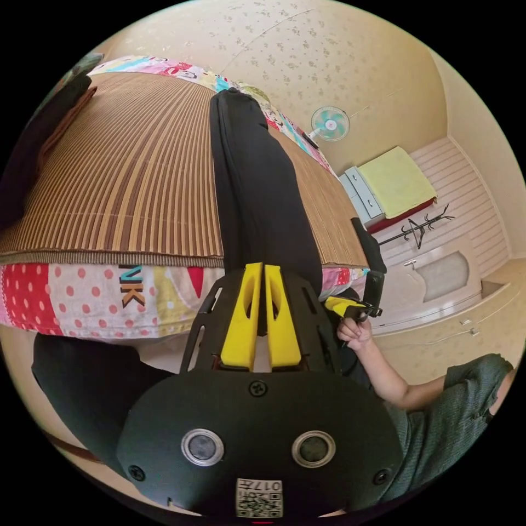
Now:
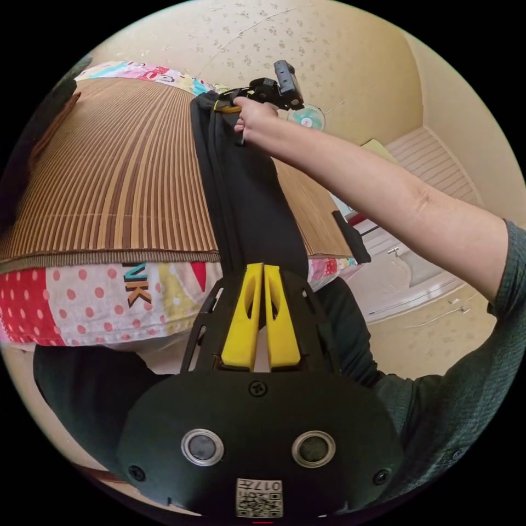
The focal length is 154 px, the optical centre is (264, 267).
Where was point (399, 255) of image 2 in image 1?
[416, 268]
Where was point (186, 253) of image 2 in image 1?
[184, 258]
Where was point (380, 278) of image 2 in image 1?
[394, 290]
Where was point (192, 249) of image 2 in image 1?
[191, 254]
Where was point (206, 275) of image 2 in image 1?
[203, 281]
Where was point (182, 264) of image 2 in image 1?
[178, 269]
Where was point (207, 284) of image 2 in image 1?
[204, 290]
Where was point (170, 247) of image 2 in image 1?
[168, 251]
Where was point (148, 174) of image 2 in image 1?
[154, 173]
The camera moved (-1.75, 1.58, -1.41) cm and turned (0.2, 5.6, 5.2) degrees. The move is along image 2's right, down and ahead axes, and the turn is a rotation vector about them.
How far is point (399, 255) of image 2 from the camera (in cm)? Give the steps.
Match in image 1: (416, 268)
Lens distortion: too large to triangulate
Depth by eye ≈ 196.1 cm
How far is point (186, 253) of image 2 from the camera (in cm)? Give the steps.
Match in image 1: (184, 258)
Lens distortion: too large to triangulate
Depth by eye ≈ 17.0 cm
